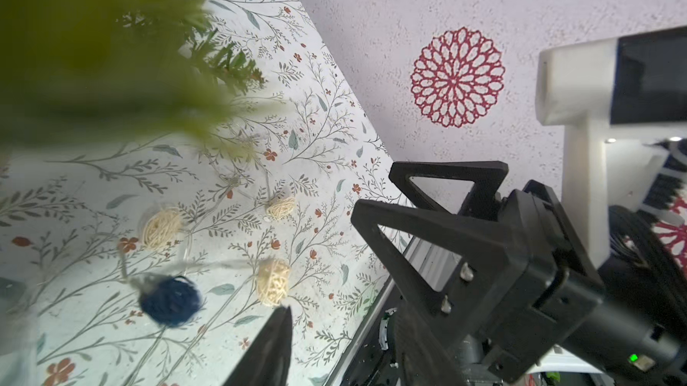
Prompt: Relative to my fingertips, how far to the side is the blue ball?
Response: Left 6.4 inches.

